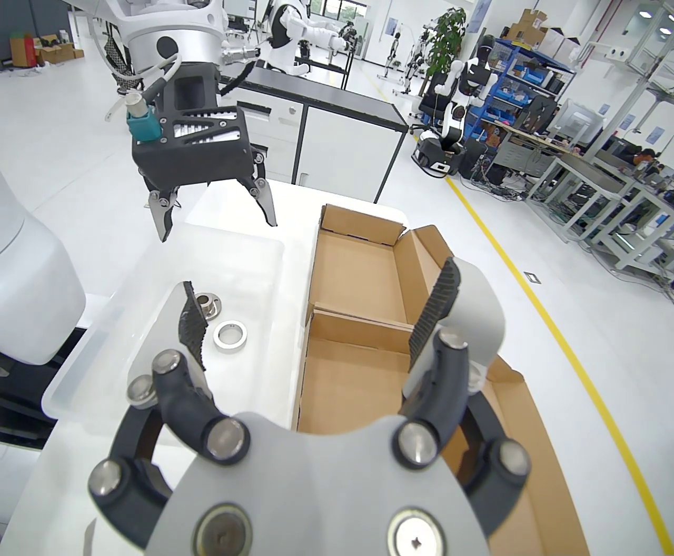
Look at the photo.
Q: Not the pixel distance, the real one: how far is the spot at (508, 352) from the flanged hub at pixel (209, 304)?
[1] 1.05 m [2] 1.78 m
A: 2
Q: Camera distance of the flanged hub at pixel (209, 304)?
[1] 0.41 m [2] 0.71 m
A: 1
Q: What is the distance between the camera and the spot at (387, 12)?
[1] 1.54 m [2] 2.77 m [3] 0.86 m [4] 4.98 m
A: 4
Q: What is the depth value of the spot at (50, 326)?
[1] 0.20 m [2] 0.36 m
A: 2
